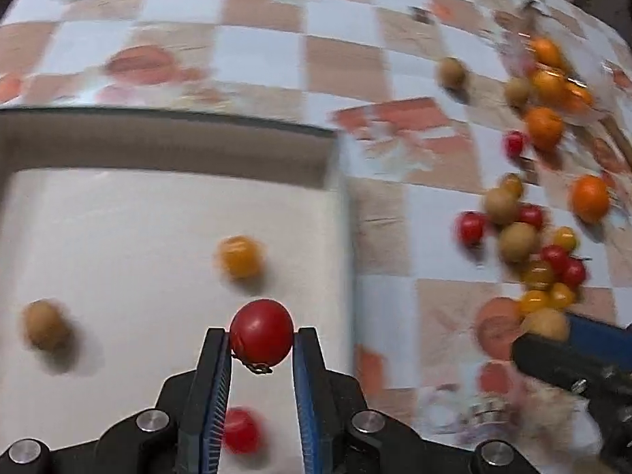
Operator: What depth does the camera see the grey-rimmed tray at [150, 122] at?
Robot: Approx. 0.22 metres.
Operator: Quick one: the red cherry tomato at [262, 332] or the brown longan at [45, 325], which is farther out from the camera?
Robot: The brown longan.
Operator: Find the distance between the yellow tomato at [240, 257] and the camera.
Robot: Approx. 0.20 metres.
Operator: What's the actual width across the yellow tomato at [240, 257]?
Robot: Approx. 0.02 metres.
